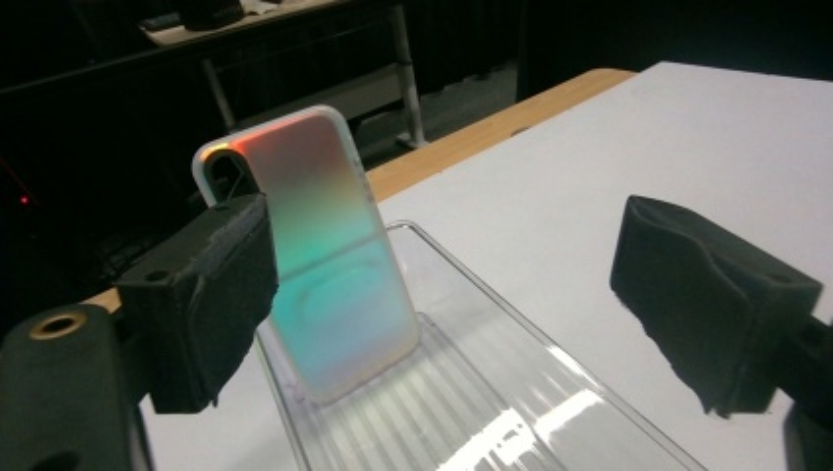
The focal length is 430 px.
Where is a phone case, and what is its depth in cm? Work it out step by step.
Location: (329, 260)
Edge pixels: (257, 126), (383, 368)
Span in pixels = √((383 − 257)² + (368 − 126)²) = 273 px
Real span ≈ 14.8 cm
Distance from the camera = focal length × real span / span in pixels = 430 × 14.8 / 273 = 23.3 cm
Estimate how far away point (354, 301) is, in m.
0.233
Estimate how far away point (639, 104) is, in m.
0.493
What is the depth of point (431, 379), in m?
0.243
